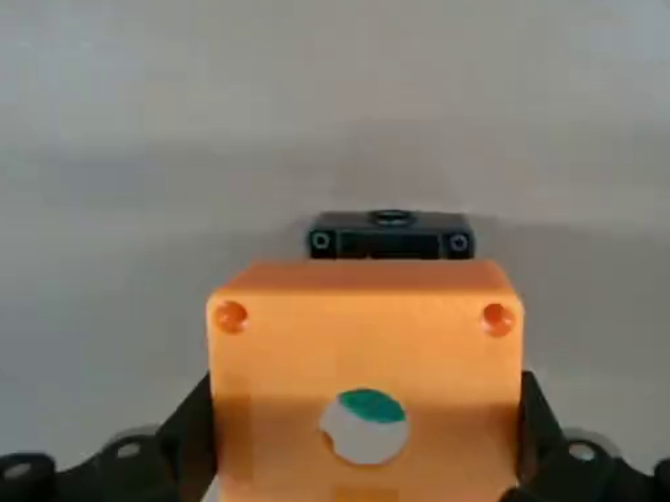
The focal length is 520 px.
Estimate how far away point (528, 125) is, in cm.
23.0
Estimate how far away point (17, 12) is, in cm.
23.0
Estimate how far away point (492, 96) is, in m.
0.229
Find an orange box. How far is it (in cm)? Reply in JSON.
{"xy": [427, 334], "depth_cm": 12.2}
